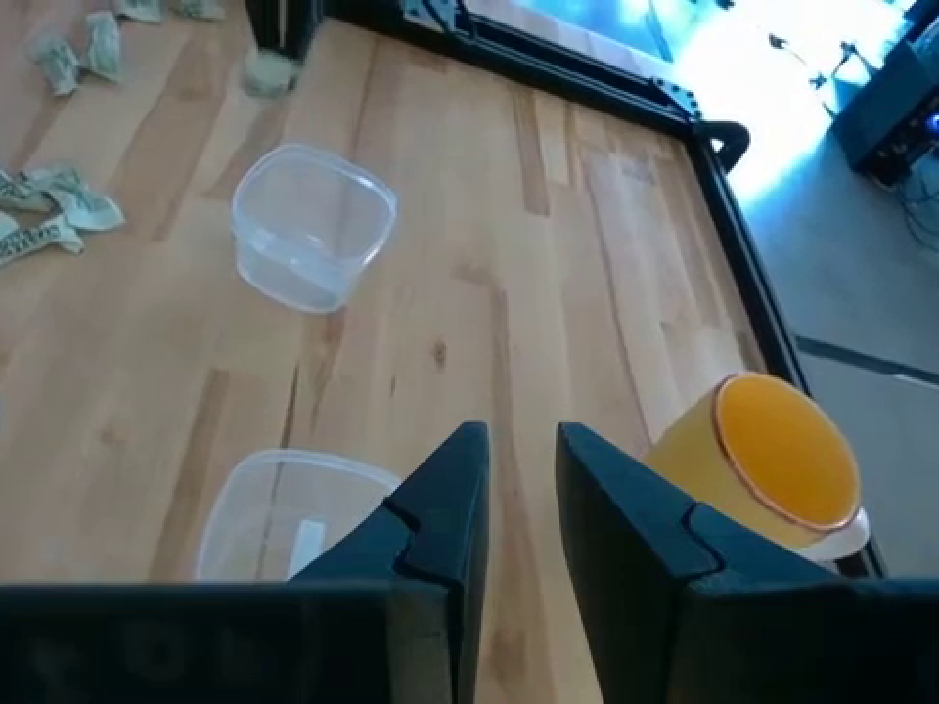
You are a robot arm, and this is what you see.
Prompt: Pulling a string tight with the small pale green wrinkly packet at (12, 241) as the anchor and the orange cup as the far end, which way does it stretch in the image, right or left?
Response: right

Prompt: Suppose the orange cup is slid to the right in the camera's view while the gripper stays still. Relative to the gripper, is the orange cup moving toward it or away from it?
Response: away from it

